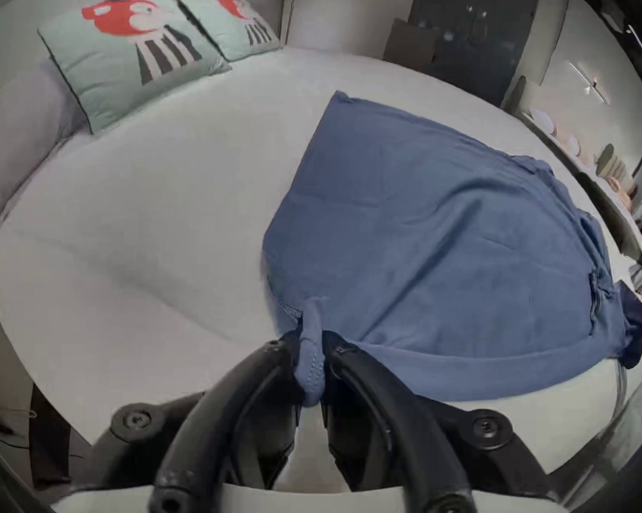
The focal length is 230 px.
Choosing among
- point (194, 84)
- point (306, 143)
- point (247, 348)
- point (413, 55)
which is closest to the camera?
point (247, 348)

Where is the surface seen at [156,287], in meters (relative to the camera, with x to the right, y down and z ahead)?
(-0.119, 0.025, 0.139)

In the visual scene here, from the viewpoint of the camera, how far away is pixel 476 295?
6.85 inches

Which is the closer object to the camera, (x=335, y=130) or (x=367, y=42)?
(x=335, y=130)

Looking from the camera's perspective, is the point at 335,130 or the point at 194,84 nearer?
the point at 335,130

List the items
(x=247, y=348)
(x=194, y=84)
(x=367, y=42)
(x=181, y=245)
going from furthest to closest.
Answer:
(x=367, y=42)
(x=194, y=84)
(x=181, y=245)
(x=247, y=348)

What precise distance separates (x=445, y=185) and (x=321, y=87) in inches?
13.51

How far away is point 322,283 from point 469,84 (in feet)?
7.932

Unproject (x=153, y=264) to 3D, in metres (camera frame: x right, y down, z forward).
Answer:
(-0.127, 0.009, 0.145)

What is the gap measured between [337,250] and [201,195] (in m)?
0.132

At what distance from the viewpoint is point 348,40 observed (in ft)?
5.531

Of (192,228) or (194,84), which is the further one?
(194,84)

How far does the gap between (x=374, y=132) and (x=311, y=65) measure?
0.482 meters

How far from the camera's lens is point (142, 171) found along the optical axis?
0.194m

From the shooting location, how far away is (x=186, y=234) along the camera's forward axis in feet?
0.533

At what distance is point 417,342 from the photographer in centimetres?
15.0

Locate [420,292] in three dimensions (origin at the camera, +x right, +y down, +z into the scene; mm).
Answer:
(78, 29, 169)

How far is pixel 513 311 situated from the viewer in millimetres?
165

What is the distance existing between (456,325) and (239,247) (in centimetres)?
18.1

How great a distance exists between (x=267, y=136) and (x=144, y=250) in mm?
193

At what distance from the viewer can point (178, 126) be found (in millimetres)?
250

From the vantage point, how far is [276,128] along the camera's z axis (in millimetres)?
264

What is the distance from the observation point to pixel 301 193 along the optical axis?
8.03 inches
